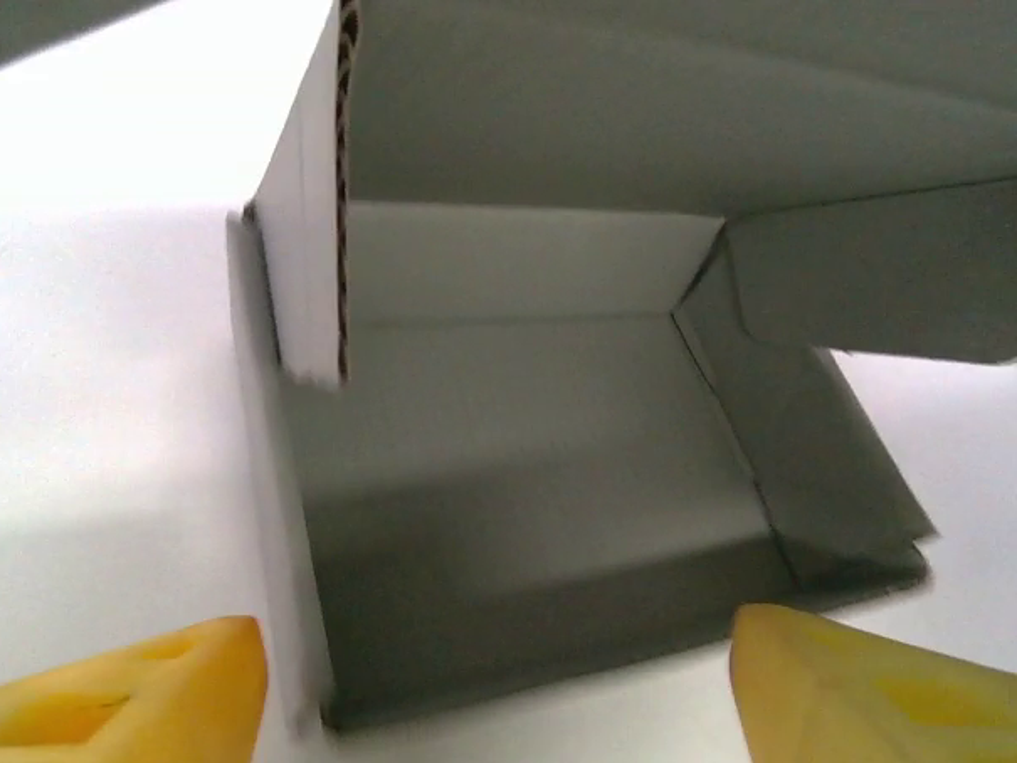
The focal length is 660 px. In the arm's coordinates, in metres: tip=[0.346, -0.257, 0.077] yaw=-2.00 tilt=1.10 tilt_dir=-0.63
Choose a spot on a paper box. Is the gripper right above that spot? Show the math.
Paper box: pixel (530, 454)
Going straight down, the gripper lands at: (384, 716)
Error right in the image ≈ 0.035 m
Error up in the image ≈ 0.069 m
Image right, in the arm's axes = (cos(yaw), sin(yaw)) = (cos(-2.00), sin(-2.00)) = (-0.416, -0.909)
Image up, in the arm's axes = (-sin(yaw), cos(yaw)) = (0.909, -0.416)
Move = error right × image right + error up × image up = 0.035 × (-0.416, -0.909) + 0.069 × (0.909, -0.416) = (0.048, -0.061) m
Target = tip + move = (0.346, -0.257) + (0.048, -0.061) = (0.394, -0.318) m
Distance to move = √(0.048² + (-0.061)²) = 0.078 m
Lined up (within 0.02 m)? 0.078 ≥ 0.02, so no
